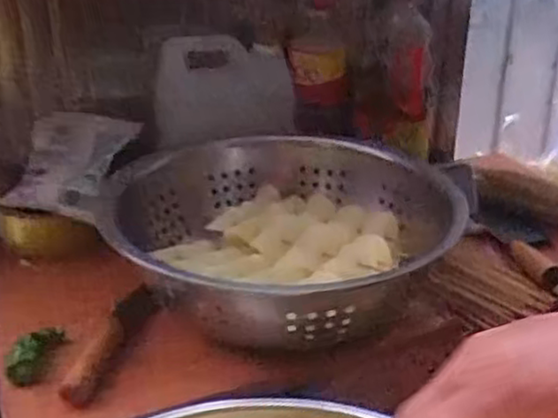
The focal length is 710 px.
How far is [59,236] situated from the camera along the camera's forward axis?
2.835 ft

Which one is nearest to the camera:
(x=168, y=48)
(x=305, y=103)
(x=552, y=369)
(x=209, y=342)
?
(x=552, y=369)

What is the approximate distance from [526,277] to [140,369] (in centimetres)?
45.1

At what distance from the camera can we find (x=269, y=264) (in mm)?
743

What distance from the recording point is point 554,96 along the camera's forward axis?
4.367 feet

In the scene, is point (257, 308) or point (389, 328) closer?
point (257, 308)

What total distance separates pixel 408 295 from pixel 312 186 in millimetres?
212

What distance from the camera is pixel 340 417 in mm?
544

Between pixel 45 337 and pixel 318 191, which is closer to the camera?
pixel 45 337

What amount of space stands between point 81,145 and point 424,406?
0.754 meters

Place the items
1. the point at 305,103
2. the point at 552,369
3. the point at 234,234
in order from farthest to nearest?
the point at 305,103 > the point at 234,234 > the point at 552,369

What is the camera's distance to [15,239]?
34.24 inches

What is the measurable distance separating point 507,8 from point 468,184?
46.7 centimetres

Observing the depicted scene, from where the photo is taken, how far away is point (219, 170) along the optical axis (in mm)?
892

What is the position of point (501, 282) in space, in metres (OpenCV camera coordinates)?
(0.263, 0.088, 0.805)

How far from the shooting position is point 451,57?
109.8 cm

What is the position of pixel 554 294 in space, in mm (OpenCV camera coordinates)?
(320, 101, 782)

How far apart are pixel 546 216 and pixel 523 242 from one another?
0.201ft

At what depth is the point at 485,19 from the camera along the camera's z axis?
118.6cm

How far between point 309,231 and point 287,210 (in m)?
0.061

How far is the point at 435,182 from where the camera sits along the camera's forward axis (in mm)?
842

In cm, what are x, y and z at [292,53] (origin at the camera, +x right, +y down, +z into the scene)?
(2.0, -19.9, 92.2)

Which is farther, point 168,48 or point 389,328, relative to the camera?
point 168,48
